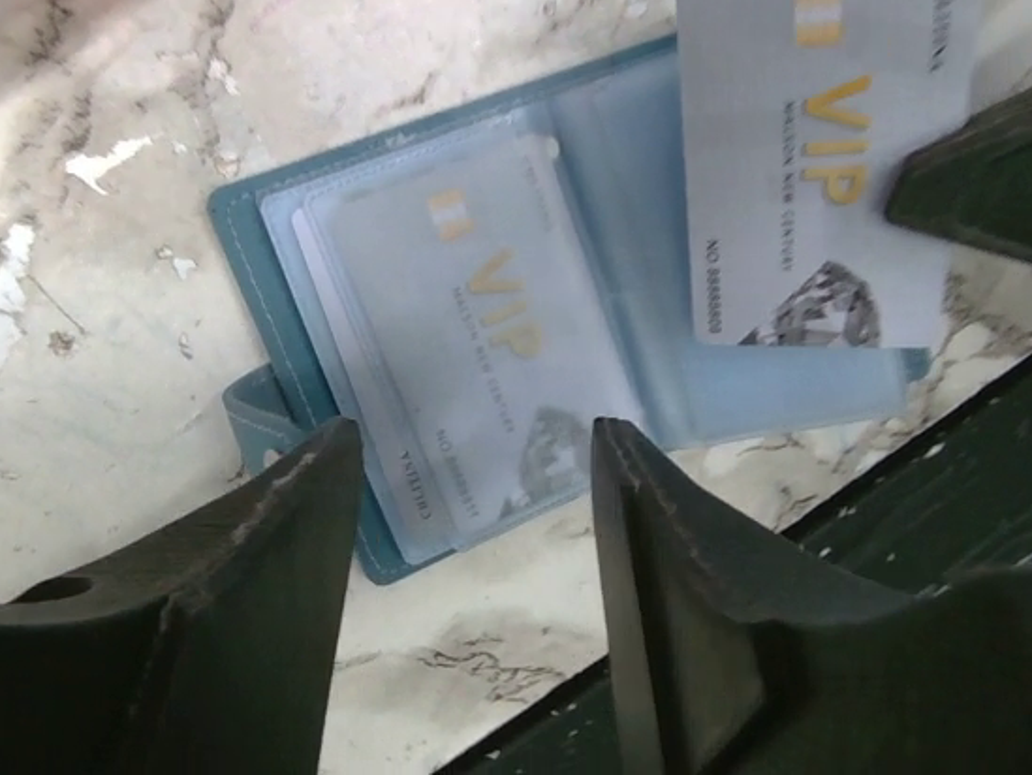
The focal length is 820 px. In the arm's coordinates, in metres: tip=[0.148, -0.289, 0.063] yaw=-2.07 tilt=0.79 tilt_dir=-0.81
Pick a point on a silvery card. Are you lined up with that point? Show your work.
Silvery card: pixel (824, 40)
Where the gripper would land if it went straight down: (430, 389)
Offset right in the picture ≈ 0.066 m
Offset up in the picture ≈ 0.073 m
Picture right, in the arm's axes = (cos(yaw), sin(yaw)) = (cos(-2.07), sin(-2.07)) = (-0.479, -0.878)
Picture up, in the arm's axes = (-sin(yaw), cos(yaw)) = (0.878, -0.479)
Move = offset right * picture right + offset up * picture up = 0.066 * (-0.479, -0.878) + 0.073 * (0.878, -0.479) = (0.032, -0.093) m
Goal = tip + move = (0.148, -0.289) + (0.032, -0.093) = (0.180, -0.382) m
Distance to move = sqrt(0.032^2 + (-0.093)^2) = 0.098 m
Lined up (within 0.02 m)? 0.098 >= 0.02, so no
